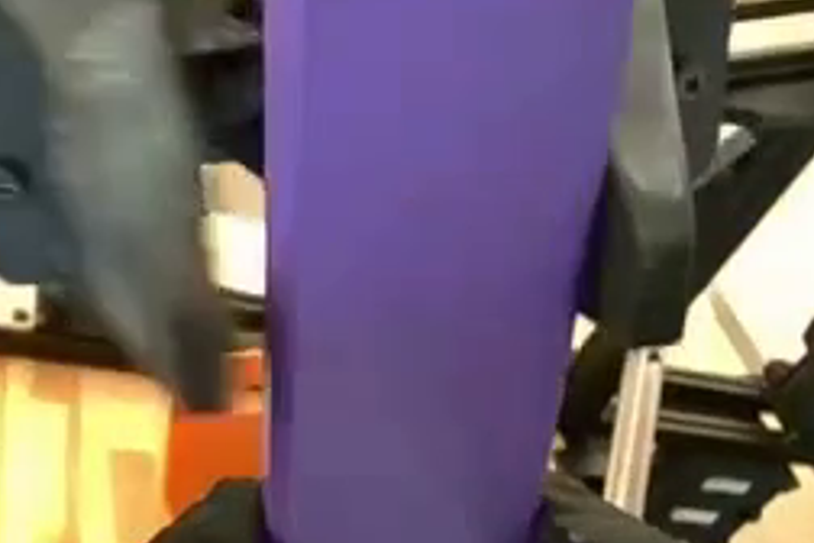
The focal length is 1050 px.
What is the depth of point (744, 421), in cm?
87.8
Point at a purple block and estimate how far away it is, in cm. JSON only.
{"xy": [444, 11], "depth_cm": 7.5}
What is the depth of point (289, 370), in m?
0.090
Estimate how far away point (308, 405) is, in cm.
9.1
